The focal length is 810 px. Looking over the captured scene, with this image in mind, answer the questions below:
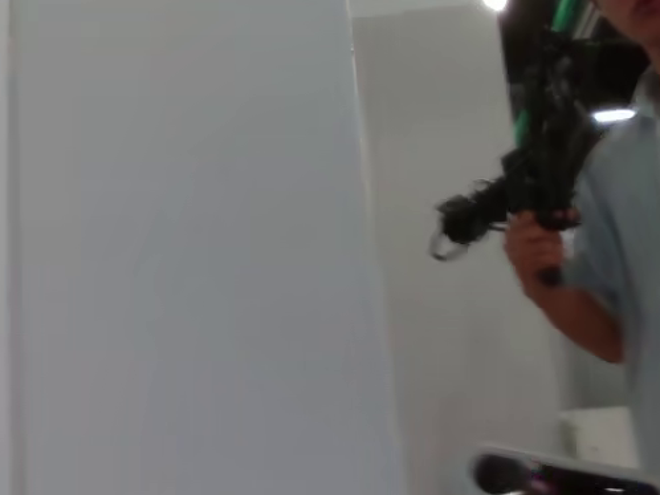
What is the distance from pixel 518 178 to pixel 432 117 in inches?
32.17

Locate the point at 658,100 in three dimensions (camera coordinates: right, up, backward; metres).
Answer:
(0.426, 0.192, -1.071)

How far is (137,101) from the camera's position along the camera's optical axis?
0.899m

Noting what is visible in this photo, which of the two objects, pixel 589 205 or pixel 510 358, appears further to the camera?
pixel 510 358

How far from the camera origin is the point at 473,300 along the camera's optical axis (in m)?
1.732

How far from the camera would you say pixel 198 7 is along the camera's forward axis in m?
0.925

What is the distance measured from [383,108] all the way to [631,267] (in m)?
0.885

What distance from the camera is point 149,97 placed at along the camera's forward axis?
901 mm

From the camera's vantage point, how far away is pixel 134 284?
2.823ft

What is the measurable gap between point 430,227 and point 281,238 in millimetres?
938

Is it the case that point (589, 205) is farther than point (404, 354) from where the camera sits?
No

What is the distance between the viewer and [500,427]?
65.32 inches

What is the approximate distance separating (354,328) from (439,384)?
0.857m

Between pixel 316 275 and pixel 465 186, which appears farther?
pixel 465 186

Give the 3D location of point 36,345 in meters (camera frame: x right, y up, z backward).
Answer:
(-0.307, -0.103, -0.842)

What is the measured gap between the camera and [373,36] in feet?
6.234

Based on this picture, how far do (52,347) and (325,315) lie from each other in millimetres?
288

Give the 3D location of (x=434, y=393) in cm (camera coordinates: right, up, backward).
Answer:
(21.4, -30.1, -167.3)

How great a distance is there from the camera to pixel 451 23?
6.284 ft

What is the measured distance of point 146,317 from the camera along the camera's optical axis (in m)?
0.855

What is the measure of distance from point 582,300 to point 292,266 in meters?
0.457
